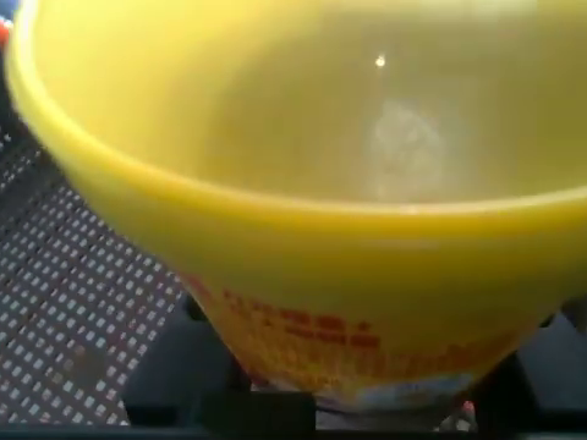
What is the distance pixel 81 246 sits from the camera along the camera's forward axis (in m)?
0.321

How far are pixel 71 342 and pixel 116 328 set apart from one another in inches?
1.30

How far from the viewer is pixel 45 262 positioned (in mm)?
319

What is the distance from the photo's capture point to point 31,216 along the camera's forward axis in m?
0.339

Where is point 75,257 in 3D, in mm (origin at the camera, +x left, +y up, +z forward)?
(166, -29, 317)

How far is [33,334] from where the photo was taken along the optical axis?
297 mm

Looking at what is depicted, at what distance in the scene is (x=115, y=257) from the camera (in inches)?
12.38

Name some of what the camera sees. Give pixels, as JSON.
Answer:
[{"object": "yellow lid", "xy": [358, 110]}]

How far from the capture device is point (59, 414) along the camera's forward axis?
280 mm

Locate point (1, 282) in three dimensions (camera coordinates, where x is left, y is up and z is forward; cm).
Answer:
(22.0, -4.8, 31.7)

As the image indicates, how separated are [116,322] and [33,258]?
3.53 inches

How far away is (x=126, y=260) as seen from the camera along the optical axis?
311mm

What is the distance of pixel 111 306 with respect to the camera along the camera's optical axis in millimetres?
299

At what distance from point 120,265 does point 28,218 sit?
95 millimetres
